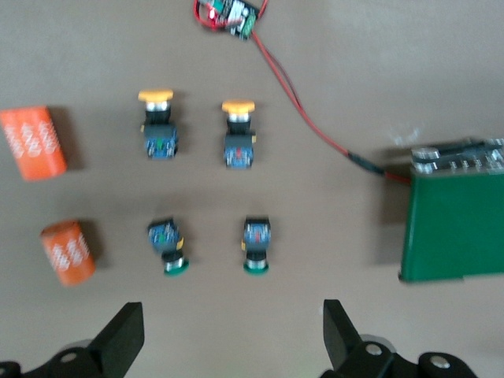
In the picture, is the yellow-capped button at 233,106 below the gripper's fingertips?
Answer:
no
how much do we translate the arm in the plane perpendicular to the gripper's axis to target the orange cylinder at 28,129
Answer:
24.7 cm left; 11.8 cm up
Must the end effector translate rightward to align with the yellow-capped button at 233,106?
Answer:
no
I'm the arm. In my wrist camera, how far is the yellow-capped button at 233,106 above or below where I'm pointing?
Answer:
14.4 cm up
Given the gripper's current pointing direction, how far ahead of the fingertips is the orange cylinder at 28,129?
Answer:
19.0 cm
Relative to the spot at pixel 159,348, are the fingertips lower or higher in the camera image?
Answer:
higher
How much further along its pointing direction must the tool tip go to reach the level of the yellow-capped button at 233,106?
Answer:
20.3 cm
